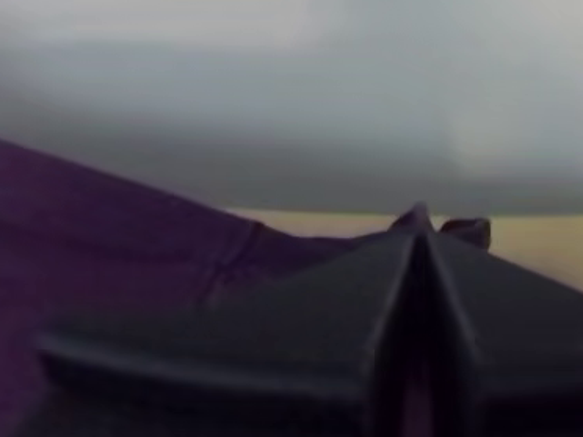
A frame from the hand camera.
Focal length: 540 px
what is distance between the surface at column 74, row 124 and the surface at column 381, row 287
A rough figure will do. -> ~35 centimeters
Find the depth of the surface at column 539, row 32. A rough figure will do. -> ~26 centimeters
i need the depth for the surface at column 381, row 287
A rough figure will do. -> ~7 centimeters
Tell me how far it is between the surface at column 539, row 32 and the surface at column 356, row 184. A rough figure will do. -> ~16 centimeters
In this picture, how far from the camera is the surface at column 231, row 49? A rough figure will do. -> ~29 centimeters
Is the surface at column 163, row 21 more than 20 centimeters from where the picture was taken? -> yep
What is the distance between the camera and the surface at column 207, row 122? A rough figure will do. -> ~34 centimeters
camera to the surface at column 74, row 124 distance pls
A rough figure will do. -> ~36 centimeters
